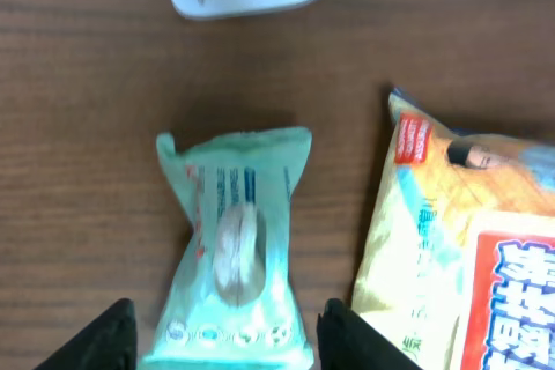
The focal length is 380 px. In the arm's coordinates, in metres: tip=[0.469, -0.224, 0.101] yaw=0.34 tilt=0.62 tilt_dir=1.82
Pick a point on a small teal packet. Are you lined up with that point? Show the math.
Small teal packet: pixel (234, 258)
Spot straight below the gripper: (212, 293)
Error right in the image ≈ 0.008 m
Error up in the image ≈ 0.015 m
Image right, in the arm's axes = (cos(yaw), sin(yaw)) = (cos(0.34), sin(0.34)) = (0.943, 0.333)
Image up, in the arm's axes = (-sin(yaw), cos(yaw)) = (-0.333, 0.943)
Move = error right · image right + error up · image up = 0.008 · (0.943, 0.333) + 0.015 · (-0.333, 0.943) = (0.003, 0.017) m
Goal = tip + move = (0.469, -0.224) + (0.003, 0.017) = (0.472, -0.207) m
Distance to move = √(0.003² + 0.017²) = 0.017 m
Lined up (within 0.02 m)? 0.017 < 0.02, so yes
